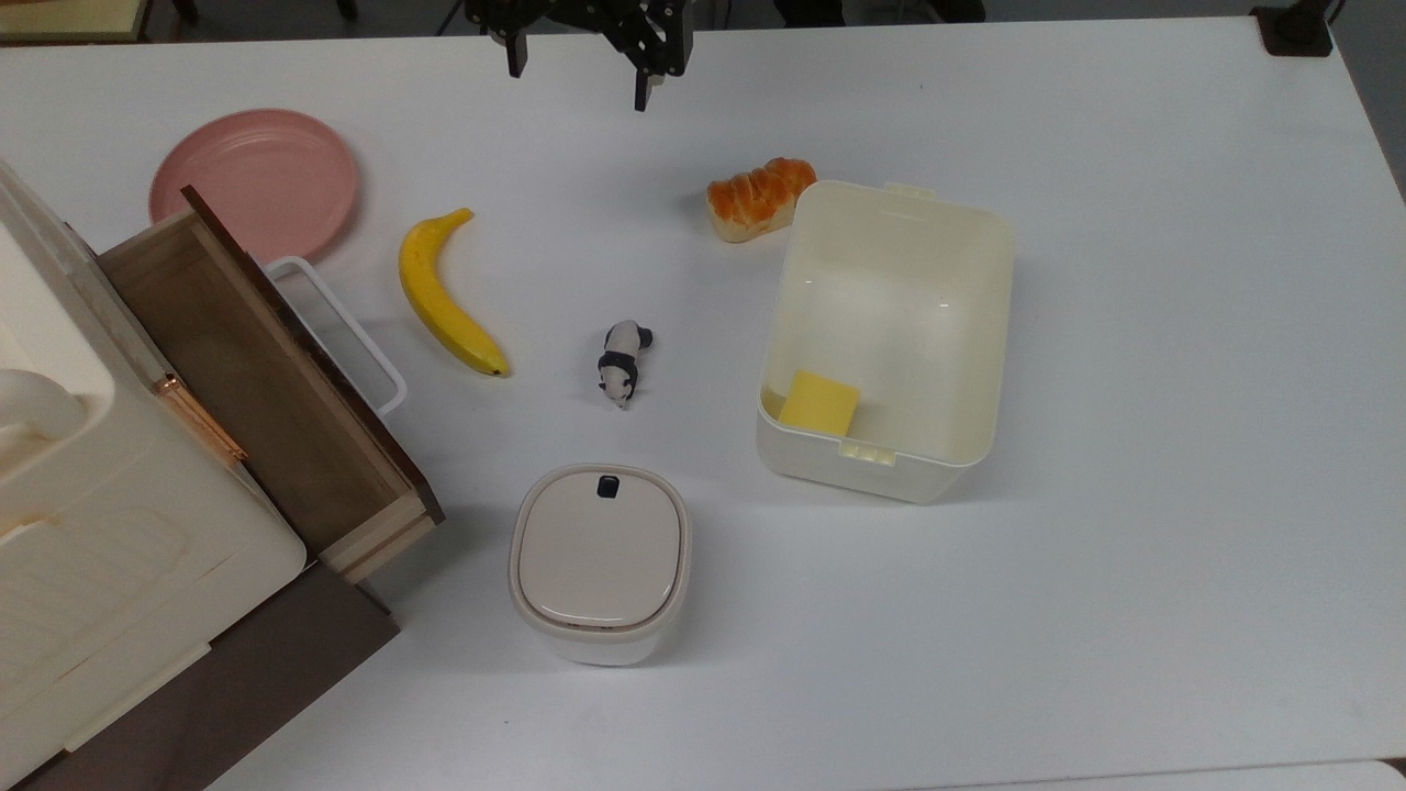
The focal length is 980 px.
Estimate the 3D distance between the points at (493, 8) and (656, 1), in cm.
11.9
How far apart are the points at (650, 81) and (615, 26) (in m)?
0.055
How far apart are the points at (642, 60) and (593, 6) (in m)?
0.053
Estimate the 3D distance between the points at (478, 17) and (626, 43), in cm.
10.5
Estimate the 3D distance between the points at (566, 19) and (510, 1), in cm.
5.3
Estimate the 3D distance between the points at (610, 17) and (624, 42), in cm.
1.9
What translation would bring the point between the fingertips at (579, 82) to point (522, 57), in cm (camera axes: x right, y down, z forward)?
-4.0, -1.7, -0.4
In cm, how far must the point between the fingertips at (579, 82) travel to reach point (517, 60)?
4.5
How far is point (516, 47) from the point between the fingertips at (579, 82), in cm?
5.0
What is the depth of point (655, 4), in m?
0.619
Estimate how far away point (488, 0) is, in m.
0.658
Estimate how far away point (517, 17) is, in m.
0.640
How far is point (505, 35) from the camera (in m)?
0.664
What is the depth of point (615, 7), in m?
0.620
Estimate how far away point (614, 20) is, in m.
0.628
